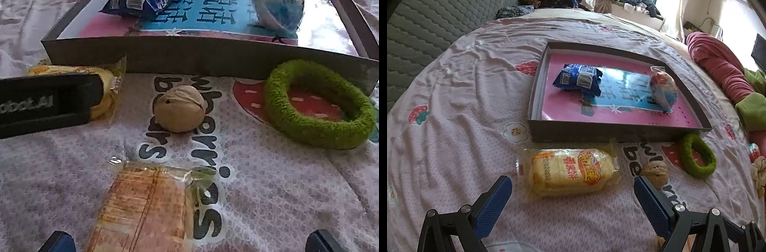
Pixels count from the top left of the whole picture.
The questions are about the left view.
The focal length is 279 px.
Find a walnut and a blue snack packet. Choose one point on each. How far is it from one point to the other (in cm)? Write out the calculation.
Walnut: at (180, 107), depth: about 17.4 cm
Blue snack packet: at (145, 0), depth: about 25.4 cm
Offset in the image plane: about 13.6 cm
Depth offset = 25.4 - 17.4 = 8.0 cm
Total distance = sqrt(offset in the image plane^2 + depth offset^2) = sqrt(13.6^2 + 8.0^2) = 15.8 cm
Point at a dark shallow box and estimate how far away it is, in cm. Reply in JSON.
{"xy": [194, 58], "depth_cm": 21.1}
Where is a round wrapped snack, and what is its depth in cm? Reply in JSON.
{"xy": [279, 0], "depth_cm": 21.6}
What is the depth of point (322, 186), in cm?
14.5
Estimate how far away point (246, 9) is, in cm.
27.5
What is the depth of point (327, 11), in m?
0.276
